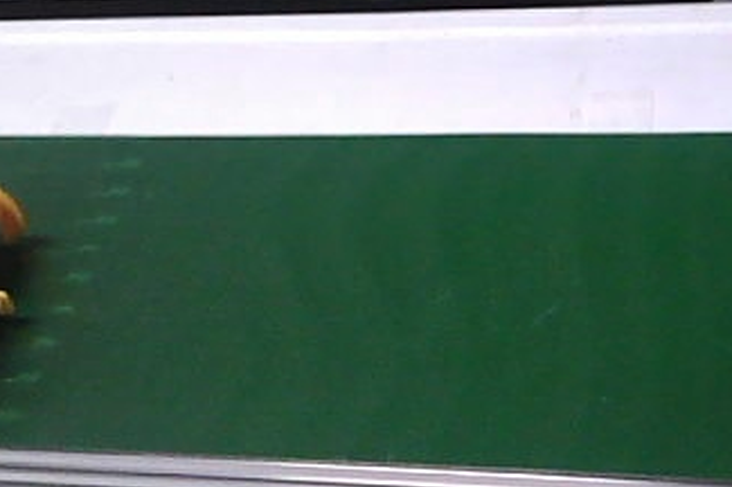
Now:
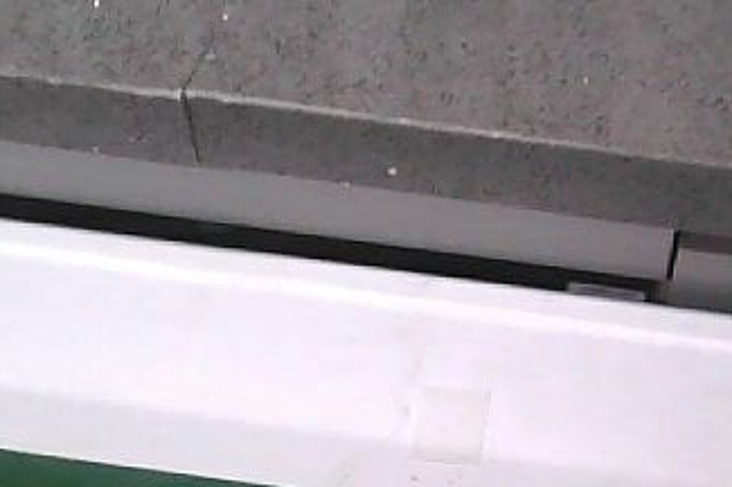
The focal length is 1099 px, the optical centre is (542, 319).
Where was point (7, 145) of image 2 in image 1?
out of view
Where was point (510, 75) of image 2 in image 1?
out of view
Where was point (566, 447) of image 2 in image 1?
[730, 122]
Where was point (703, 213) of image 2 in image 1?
out of view
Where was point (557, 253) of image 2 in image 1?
out of view
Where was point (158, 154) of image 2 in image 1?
out of view
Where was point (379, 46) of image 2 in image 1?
out of view
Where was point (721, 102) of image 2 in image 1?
out of view
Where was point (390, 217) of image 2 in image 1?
out of view
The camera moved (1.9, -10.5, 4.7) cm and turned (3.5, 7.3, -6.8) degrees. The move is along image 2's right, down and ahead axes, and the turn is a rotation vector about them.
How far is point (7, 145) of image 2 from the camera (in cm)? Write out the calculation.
In image 1: out of view, so can't triangulate
Depth by eye ≈ 51.2 cm
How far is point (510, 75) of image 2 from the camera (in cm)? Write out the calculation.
In image 1: out of view, so can't triangulate
Depth by eye ≈ 48.1 cm
